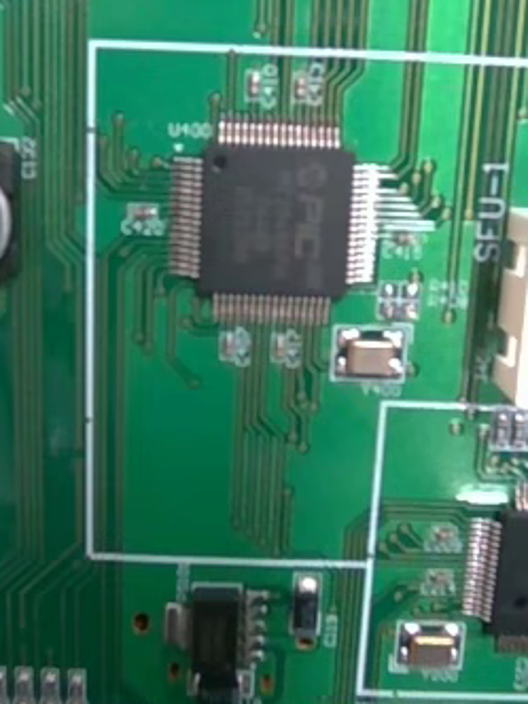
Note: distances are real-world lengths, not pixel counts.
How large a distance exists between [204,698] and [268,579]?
11 mm

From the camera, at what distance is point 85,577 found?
0.062 meters

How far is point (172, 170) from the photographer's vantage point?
54 millimetres

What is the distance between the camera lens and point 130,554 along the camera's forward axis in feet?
0.201

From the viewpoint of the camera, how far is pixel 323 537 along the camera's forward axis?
61 millimetres

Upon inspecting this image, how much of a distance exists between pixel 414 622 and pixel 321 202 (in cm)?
3.2

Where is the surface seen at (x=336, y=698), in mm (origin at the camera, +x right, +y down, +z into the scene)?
(5, 26, 65)

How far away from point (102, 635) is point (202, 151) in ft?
0.119

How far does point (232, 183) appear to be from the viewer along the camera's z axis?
54mm

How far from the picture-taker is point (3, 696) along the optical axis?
0.211ft

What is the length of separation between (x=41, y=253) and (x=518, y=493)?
0.123 feet

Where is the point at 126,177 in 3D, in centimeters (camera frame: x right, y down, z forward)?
(-0.9, -1.1, 5.4)

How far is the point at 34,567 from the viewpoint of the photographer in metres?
0.061

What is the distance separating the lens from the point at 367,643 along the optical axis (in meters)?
0.064

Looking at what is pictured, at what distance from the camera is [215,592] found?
2.45 inches

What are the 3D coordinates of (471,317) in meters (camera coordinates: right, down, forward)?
(0.014, -0.002, 0.057)
